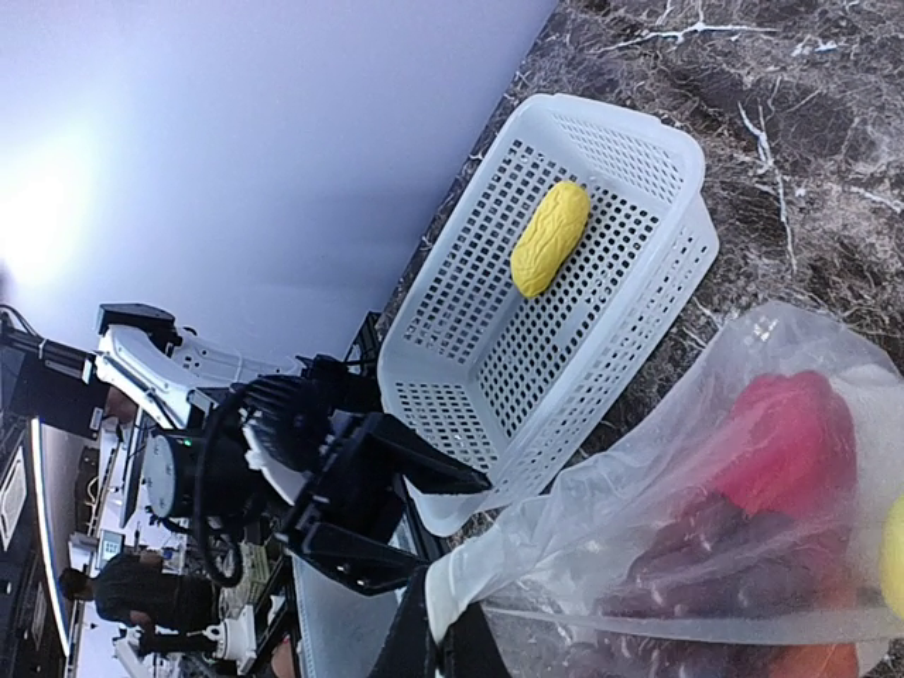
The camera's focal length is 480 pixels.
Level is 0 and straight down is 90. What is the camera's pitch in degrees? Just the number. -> 30
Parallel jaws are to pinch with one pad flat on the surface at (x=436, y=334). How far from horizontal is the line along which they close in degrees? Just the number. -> 18
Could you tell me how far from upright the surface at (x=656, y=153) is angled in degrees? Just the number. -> 14
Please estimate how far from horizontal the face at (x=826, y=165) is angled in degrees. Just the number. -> 0
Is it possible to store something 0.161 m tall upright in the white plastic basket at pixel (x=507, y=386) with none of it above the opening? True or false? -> false
